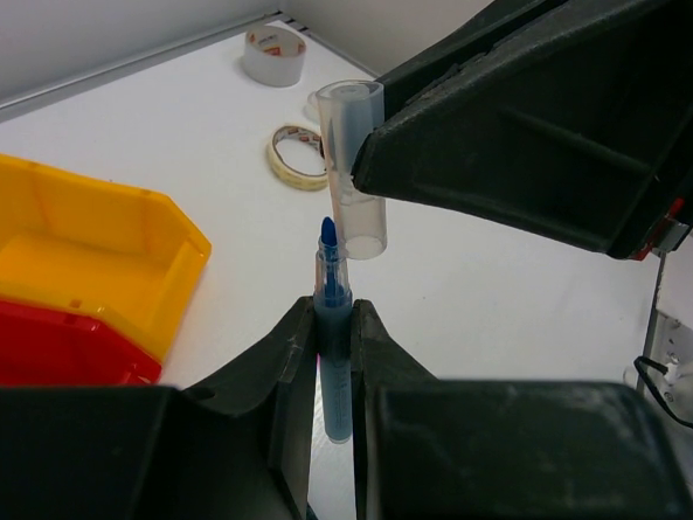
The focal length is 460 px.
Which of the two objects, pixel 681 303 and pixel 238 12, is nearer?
pixel 681 303

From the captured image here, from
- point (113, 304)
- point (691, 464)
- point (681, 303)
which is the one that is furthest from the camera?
point (681, 303)

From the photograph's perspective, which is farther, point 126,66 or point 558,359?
point 126,66

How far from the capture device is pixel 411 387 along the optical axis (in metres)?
0.04

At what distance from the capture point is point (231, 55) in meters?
0.65

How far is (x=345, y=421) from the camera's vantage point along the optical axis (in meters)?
0.16

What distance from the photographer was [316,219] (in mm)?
503

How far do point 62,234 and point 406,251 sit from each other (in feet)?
1.09

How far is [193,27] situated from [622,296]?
71.3 cm

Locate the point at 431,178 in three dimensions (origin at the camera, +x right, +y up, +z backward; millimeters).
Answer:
(18, 17, -95)

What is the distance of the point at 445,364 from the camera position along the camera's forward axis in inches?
17.09

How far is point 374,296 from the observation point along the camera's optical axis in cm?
46.0

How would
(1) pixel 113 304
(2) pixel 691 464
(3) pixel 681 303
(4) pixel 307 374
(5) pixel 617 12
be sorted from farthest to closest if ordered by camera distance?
(3) pixel 681 303, (2) pixel 691 464, (1) pixel 113 304, (4) pixel 307 374, (5) pixel 617 12

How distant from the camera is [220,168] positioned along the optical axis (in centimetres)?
51.1

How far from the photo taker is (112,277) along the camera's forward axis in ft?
1.30

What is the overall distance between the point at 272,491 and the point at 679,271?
714 millimetres

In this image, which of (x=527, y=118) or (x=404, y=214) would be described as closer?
(x=527, y=118)

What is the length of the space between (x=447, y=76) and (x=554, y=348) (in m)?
0.45

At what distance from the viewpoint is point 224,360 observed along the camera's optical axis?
1.247 feet

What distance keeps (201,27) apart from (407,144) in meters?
0.74

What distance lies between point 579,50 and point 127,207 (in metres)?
0.36

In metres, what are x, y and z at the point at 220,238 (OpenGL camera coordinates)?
(-0.125, 0.021, -0.454)

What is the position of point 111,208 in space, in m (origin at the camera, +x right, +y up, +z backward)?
(-0.192, 0.042, -0.372)
